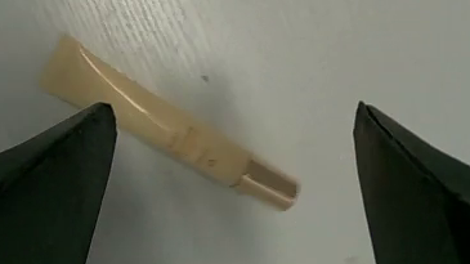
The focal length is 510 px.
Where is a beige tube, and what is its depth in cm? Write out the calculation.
Pixel: (76, 76)
Opposite edges: (51, 59), (285, 209)
Apparent span = sqrt((285 - 51)^2 + (209 - 59)^2) = 278 px
Physical span: about 12.8 cm
Depth = focal length * physical span / apparent span = 510 * 12.8 / 278 = 23.5 cm
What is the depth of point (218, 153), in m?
0.224
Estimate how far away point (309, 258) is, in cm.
25.0
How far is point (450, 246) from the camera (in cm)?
7.9
